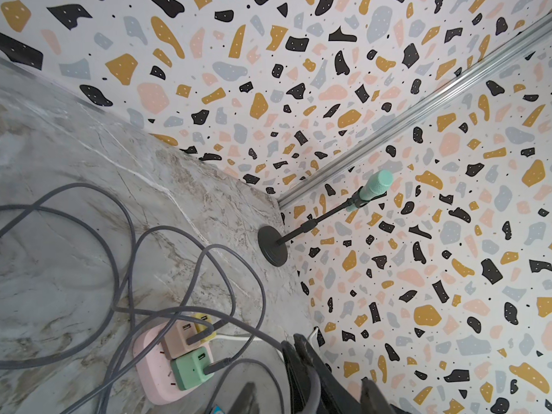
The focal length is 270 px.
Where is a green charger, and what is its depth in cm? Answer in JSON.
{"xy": [188, 365], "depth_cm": 34.8}
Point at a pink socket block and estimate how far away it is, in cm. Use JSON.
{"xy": [153, 368], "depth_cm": 34.7}
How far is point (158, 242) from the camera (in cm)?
46.3
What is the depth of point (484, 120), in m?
0.690
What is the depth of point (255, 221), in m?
0.743
